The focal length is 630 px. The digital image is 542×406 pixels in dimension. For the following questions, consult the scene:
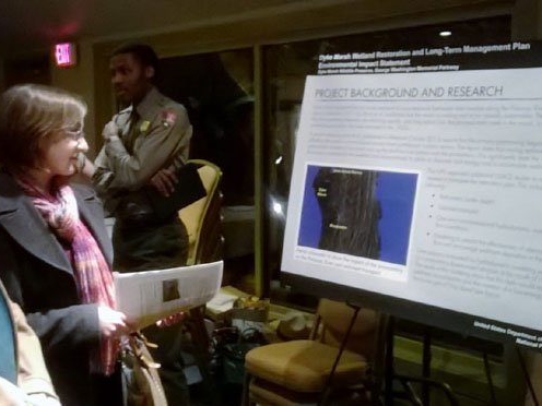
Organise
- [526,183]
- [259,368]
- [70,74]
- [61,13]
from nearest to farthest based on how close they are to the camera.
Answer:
[526,183], [259,368], [61,13], [70,74]

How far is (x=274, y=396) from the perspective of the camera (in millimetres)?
2207

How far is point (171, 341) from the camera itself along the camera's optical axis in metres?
2.50

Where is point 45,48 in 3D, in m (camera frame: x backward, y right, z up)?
(-4.65, -1.68, 1.15)

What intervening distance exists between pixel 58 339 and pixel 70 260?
0.66 ft

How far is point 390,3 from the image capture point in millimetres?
2834

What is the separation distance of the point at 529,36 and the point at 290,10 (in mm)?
1317

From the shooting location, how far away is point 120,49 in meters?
2.59

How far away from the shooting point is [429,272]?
1.49 m

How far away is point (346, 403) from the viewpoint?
7.31ft

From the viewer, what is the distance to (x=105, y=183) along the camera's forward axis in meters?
2.59

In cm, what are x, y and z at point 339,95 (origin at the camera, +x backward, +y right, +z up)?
(-170, 18, 29)

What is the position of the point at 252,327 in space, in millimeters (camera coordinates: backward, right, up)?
(-3288, -94, -651)

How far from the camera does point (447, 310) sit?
1461mm

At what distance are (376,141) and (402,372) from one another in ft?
5.32

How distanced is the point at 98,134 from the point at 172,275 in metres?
3.09

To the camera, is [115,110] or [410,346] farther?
[115,110]

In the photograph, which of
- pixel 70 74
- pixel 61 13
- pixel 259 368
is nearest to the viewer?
pixel 259 368

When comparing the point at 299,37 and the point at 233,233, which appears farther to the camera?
the point at 233,233

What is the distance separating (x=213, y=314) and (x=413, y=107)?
2.17 metres

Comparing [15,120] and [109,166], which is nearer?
[15,120]

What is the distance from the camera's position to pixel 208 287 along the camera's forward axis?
5.33 feet

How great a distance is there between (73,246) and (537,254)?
1.06m
